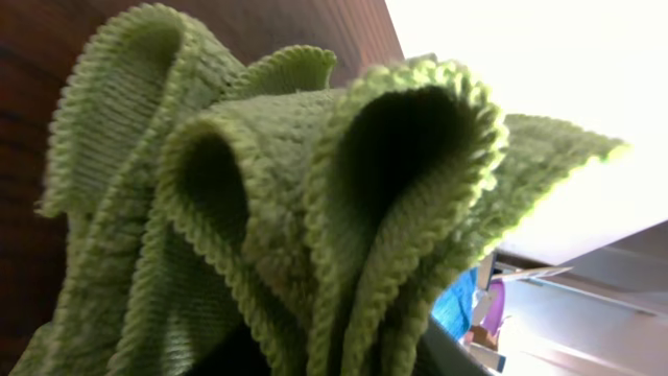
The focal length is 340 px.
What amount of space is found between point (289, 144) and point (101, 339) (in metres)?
0.06

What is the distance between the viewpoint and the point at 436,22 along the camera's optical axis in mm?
283

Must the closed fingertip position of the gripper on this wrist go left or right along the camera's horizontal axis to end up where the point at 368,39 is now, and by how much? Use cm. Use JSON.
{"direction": "right", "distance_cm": 2.2}

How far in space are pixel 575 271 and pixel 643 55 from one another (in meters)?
2.16

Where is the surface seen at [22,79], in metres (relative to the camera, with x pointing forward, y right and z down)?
(0.074, -0.070, -0.024)

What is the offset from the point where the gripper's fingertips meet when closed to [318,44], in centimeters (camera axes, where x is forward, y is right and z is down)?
(7.7, -0.8, -10.7)

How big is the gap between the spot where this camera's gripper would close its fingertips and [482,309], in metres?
1.52

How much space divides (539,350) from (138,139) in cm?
357.9

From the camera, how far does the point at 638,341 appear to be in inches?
101.63

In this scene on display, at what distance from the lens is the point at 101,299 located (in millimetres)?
67

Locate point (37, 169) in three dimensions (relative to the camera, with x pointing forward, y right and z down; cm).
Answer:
(8.0, -7.1, -0.5)

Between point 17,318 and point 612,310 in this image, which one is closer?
point 17,318

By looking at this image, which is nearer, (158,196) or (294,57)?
(158,196)

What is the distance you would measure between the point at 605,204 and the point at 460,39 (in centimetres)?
49.5

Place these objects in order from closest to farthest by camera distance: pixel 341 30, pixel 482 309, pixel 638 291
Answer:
pixel 341 30, pixel 482 309, pixel 638 291

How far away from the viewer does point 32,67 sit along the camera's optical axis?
7.6 centimetres

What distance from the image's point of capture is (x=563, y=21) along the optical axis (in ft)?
0.84

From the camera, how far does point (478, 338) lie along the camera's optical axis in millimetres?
1881

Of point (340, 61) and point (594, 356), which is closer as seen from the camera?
point (340, 61)

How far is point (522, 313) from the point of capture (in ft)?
9.56

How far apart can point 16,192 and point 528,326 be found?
3495 mm

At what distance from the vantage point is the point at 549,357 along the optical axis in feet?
9.29

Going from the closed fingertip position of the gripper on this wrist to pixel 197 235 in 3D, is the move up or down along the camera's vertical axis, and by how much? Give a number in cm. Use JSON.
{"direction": "up", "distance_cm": 2.5}

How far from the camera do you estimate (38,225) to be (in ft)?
0.27

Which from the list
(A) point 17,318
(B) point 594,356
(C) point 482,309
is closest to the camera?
(A) point 17,318

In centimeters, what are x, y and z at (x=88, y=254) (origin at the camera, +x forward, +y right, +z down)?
(6.5, -4.8, 1.3)

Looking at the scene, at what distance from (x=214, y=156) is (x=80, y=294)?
1.47 inches
